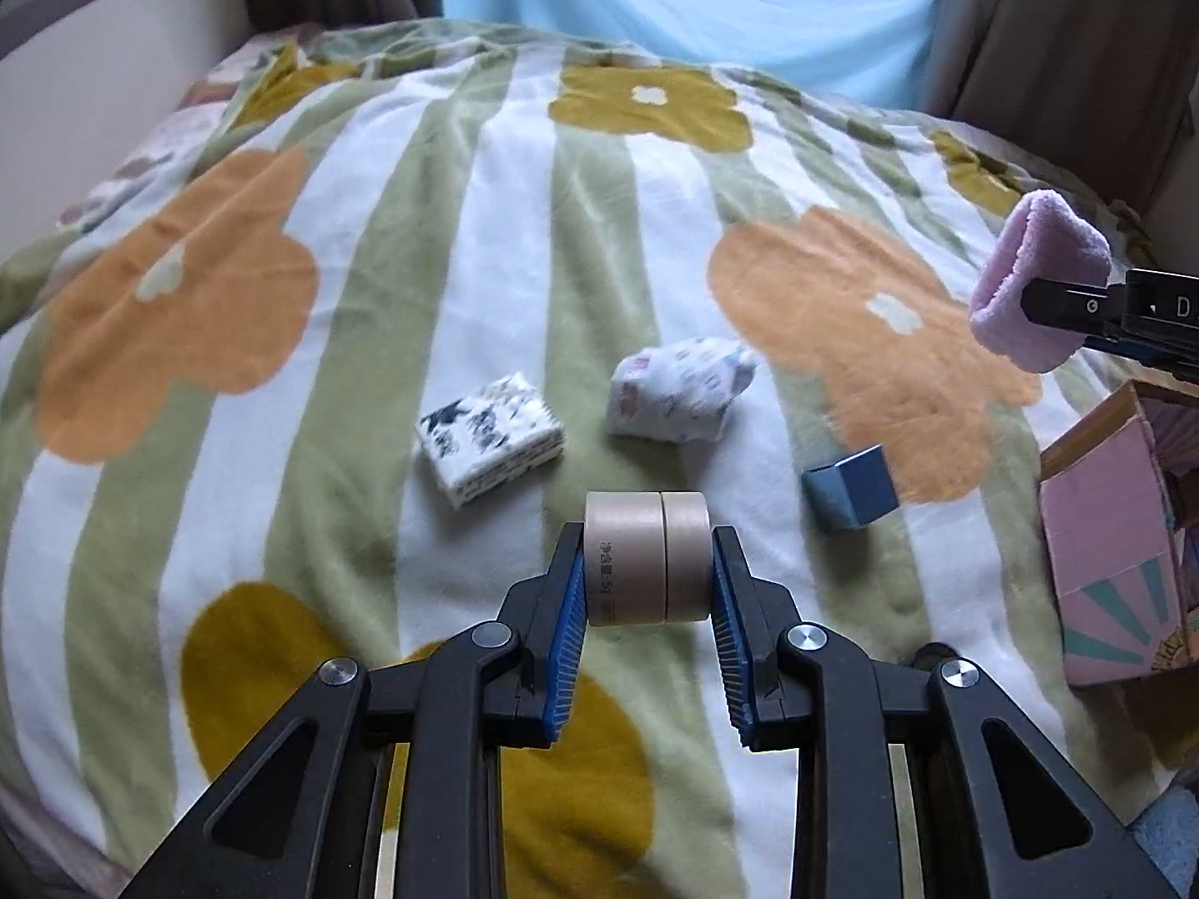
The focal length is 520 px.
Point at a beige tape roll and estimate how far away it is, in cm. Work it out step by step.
Position in the image: (647, 542)
Endpoints: (648, 493), (648, 623)
Apparent span = 623 − 493 = 130 px
Real span ≈ 3.0 cm
Depth = focal length × real span ÷ apparent span = 520 × 3.0 ÷ 130 = 12.0 cm
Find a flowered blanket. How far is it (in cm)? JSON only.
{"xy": [211, 369], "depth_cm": 23.0}
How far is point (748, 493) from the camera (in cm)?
26.8
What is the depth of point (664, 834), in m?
0.16
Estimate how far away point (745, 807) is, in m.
0.17
